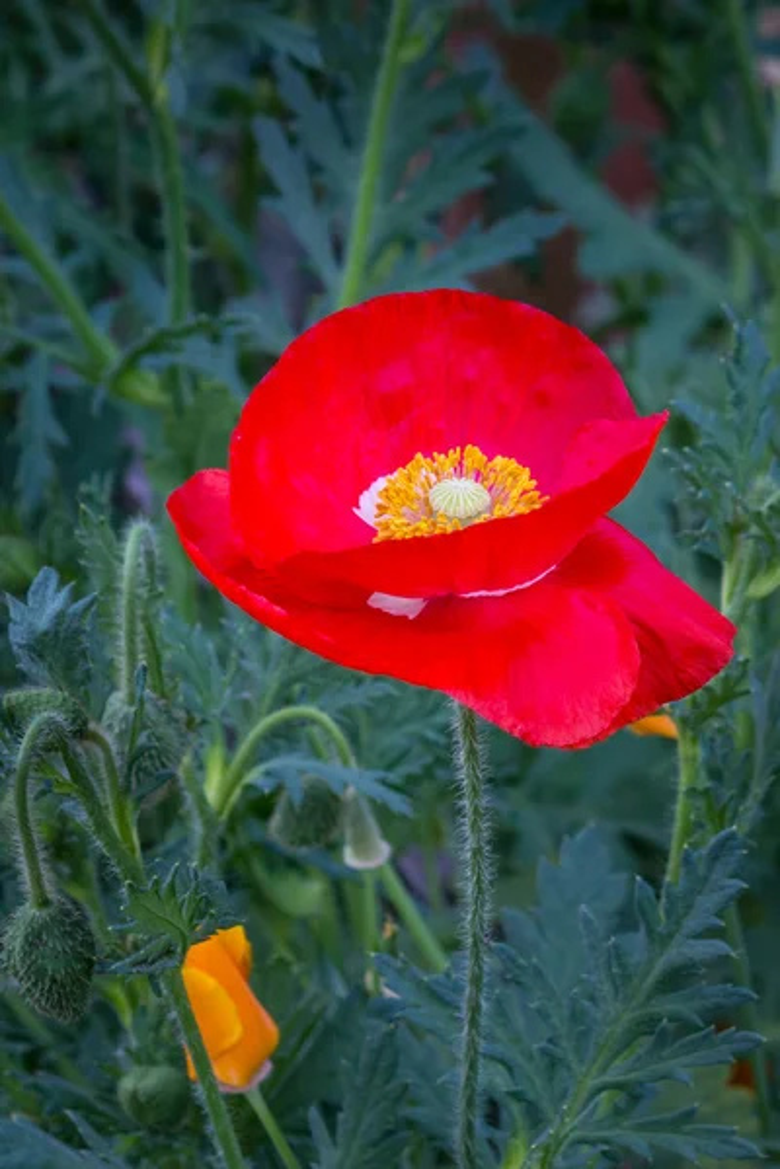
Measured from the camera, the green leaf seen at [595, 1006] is 36.6 centimeters away.
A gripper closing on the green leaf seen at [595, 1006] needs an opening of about 6.0 centimeters.
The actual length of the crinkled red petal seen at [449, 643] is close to 5.9 centimeters.
